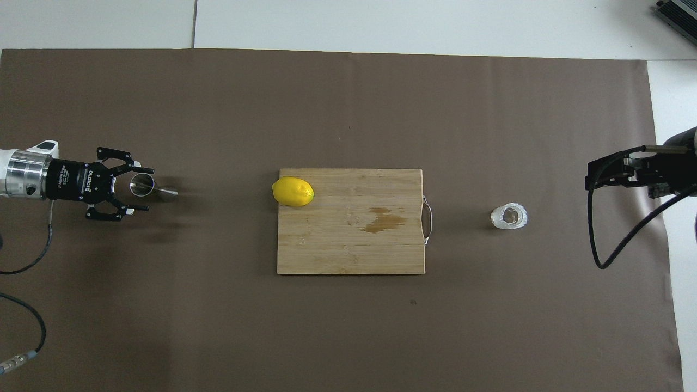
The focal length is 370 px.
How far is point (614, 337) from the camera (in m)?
0.845
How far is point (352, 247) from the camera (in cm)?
84.9
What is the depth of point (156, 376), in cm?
81.3
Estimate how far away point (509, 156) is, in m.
0.898
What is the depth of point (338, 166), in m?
0.883
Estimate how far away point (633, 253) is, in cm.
86.7
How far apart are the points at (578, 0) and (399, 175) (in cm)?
66.7
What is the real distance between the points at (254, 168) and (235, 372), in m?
0.460
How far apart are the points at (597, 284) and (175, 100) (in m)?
1.083
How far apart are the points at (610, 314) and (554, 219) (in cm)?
24.6
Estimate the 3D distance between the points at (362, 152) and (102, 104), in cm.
63.9
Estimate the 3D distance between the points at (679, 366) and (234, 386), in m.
0.989
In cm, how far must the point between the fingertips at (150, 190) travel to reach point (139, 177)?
3.7
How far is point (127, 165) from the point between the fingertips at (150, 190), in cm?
6.5
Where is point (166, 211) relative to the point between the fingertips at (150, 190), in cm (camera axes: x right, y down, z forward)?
-0.8, 4.8, 8.5
